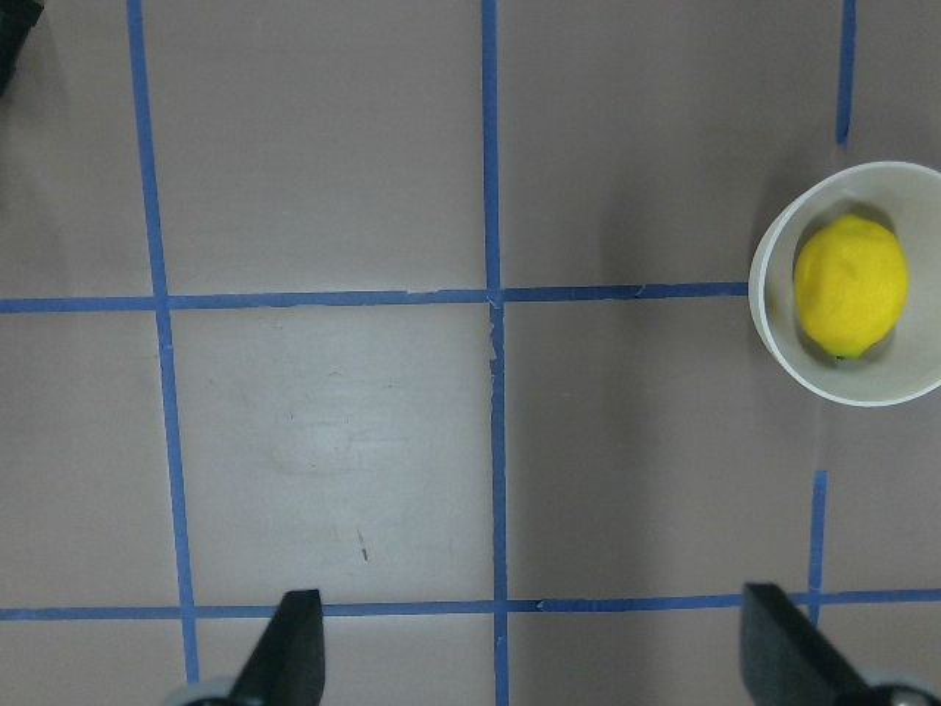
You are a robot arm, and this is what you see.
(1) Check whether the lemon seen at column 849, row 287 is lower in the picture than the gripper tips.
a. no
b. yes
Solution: a. no
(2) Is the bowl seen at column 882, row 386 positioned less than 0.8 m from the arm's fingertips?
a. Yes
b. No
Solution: a. Yes
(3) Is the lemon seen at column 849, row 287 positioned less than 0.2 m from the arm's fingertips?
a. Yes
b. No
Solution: b. No
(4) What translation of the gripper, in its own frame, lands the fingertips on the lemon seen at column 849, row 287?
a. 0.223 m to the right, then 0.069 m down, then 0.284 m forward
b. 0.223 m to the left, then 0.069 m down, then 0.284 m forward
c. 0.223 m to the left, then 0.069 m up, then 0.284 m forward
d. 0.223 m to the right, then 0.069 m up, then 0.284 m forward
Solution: d. 0.223 m to the right, then 0.069 m up, then 0.284 m forward
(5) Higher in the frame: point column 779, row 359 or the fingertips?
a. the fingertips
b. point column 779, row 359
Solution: b. point column 779, row 359
